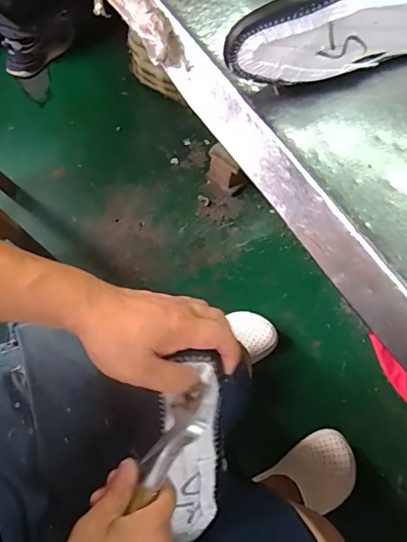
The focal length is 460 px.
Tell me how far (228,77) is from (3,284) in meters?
0.30

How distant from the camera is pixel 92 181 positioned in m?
1.21

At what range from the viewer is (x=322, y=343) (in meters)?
1.08

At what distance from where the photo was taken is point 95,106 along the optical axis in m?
1.30

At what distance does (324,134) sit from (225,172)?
74.5cm

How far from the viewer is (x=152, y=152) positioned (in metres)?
1.25

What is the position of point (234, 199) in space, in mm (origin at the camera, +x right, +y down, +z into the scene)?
(71, -197, 1217)

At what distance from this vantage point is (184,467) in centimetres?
42.3

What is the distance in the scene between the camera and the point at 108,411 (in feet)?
1.50

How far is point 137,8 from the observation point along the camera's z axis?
20.54 inches

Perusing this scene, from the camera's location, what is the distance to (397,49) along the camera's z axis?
0.46m

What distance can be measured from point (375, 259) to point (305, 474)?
2.129ft

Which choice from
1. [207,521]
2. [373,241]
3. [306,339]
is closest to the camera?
[373,241]

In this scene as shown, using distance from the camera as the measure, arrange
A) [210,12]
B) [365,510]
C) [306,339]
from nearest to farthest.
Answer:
[210,12] < [365,510] < [306,339]

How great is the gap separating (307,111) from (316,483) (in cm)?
70.5

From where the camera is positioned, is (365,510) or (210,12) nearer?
(210,12)

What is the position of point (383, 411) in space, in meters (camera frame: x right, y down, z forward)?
(0.349, 0.271, 1.037)

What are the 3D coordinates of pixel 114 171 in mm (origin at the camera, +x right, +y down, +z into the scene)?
(-253, -283, 1224)

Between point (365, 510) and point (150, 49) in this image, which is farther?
point (365, 510)

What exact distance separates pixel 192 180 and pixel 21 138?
0.52 metres

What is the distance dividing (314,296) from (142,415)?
2.418 ft

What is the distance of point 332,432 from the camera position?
970mm
